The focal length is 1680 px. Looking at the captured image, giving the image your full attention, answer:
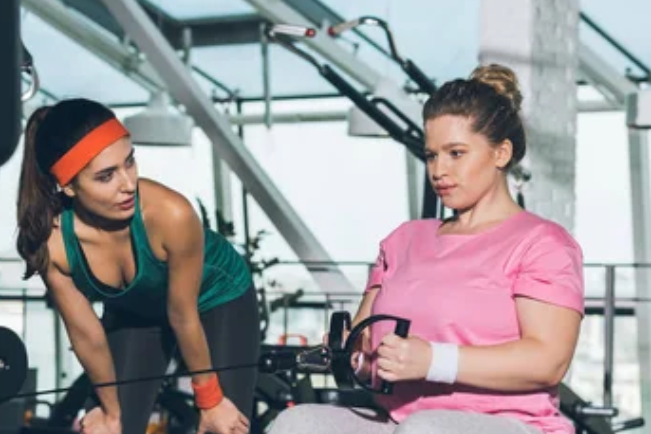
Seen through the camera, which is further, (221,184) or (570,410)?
(221,184)

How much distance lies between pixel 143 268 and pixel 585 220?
9.24 metres

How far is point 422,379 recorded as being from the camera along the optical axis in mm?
2557

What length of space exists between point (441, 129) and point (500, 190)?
16cm

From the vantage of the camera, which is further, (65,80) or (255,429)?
(65,80)

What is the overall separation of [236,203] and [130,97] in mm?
1178

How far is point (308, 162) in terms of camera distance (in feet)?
41.4

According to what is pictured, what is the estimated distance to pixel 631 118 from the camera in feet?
23.2

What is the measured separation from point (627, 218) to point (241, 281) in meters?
8.83

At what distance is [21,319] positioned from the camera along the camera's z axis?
420 inches

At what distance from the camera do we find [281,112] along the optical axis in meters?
12.6

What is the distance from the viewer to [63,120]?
285cm

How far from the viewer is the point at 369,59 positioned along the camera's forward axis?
11.5 m

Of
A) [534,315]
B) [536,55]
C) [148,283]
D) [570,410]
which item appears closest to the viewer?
[534,315]

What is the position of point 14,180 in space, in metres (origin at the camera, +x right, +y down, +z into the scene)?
(-2.54, -0.29, 13.84)

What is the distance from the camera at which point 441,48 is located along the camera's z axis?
11334 millimetres

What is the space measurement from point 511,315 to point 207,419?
73cm

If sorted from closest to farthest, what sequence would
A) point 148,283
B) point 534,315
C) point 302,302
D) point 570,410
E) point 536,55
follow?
1. point 534,315
2. point 148,283
3. point 570,410
4. point 536,55
5. point 302,302

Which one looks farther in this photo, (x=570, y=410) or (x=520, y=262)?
(x=570, y=410)

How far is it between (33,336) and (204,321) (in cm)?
822

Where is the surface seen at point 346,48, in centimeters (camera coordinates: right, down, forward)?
(14, -113, 1130)

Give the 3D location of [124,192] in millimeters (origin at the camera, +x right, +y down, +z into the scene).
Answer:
(-340, -41, 2860)

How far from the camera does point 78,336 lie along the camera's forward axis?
3066 millimetres
